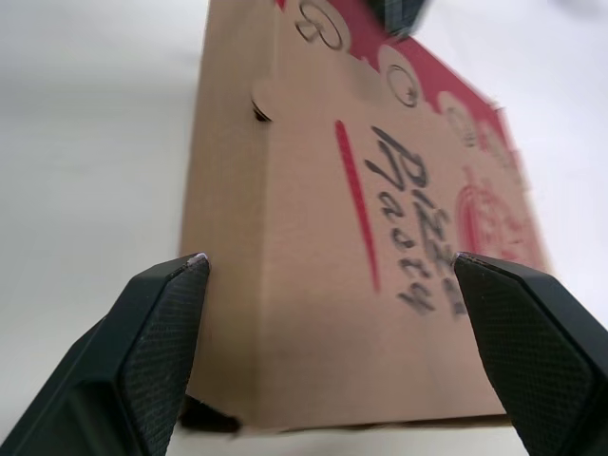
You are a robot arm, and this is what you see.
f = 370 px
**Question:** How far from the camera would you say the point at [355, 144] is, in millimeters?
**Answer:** 124 mm.

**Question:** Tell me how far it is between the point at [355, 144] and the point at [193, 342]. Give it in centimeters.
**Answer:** 7.9 cm.

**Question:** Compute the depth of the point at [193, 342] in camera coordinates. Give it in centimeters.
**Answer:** 8.9 cm.

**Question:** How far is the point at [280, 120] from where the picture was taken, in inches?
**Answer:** 4.1 in.

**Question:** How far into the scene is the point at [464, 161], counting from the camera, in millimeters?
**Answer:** 180 mm.

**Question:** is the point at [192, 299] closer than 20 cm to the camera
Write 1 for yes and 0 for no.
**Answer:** 1

